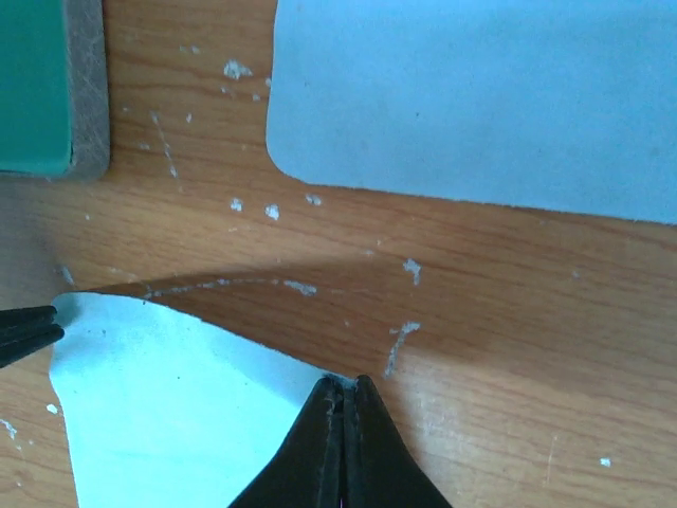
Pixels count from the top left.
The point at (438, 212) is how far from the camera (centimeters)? Somewhere near 11.5 cm.
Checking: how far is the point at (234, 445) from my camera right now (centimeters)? The camera is 14.1 cm from the point at (234, 445).
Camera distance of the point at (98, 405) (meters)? Approximately 0.154 m.
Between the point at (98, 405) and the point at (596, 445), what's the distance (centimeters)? Close to 16.6 cm.
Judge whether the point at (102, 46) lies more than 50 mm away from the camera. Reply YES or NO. YES
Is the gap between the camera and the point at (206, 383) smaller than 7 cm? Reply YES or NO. NO
